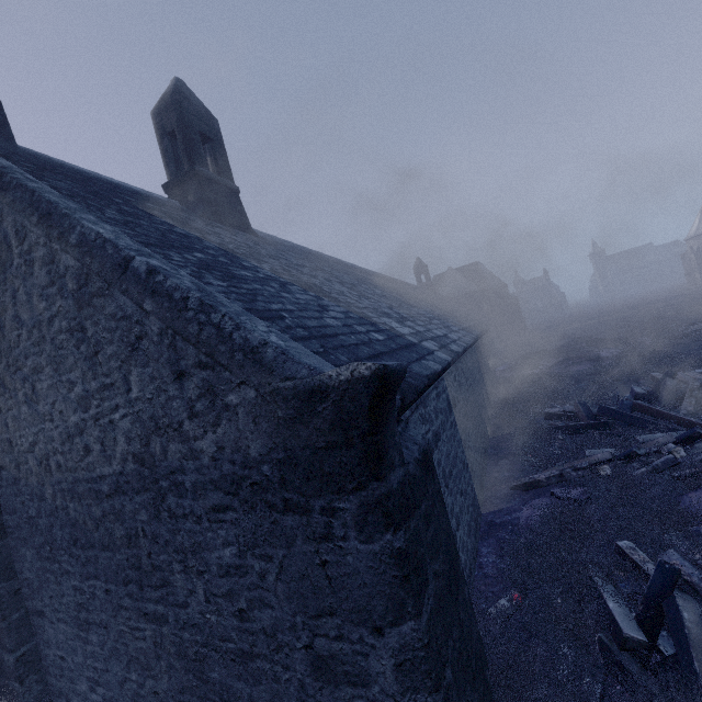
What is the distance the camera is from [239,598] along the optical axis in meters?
2.68

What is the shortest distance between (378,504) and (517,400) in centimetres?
1291

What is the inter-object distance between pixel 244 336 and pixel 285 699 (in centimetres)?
262

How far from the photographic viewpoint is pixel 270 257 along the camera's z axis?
8.13 m

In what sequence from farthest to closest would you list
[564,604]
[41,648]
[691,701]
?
[41,648], [564,604], [691,701]

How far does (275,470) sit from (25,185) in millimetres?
3957

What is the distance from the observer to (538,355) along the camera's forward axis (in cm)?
2077

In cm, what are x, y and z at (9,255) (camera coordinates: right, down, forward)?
(-361, -101, 371)

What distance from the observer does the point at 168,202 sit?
958 cm

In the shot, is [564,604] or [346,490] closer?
[346,490]

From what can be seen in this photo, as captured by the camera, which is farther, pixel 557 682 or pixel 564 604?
pixel 564 604

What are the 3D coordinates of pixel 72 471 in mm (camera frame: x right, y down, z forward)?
(-2852, 1232, 3600)

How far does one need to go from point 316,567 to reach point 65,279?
3.35 meters

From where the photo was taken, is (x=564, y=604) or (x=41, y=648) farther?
(x=41, y=648)

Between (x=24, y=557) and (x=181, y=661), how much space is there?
9.47 feet

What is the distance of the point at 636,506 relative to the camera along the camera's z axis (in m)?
5.02

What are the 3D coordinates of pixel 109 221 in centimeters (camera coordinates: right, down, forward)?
(-317, -170, 459)

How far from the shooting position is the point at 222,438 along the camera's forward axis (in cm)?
256

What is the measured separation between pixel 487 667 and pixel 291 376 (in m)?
3.19

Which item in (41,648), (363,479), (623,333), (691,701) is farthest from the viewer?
(623,333)

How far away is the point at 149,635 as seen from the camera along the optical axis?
130 inches

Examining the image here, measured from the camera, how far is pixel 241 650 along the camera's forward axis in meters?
2.71

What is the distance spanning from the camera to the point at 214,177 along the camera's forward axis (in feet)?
34.8
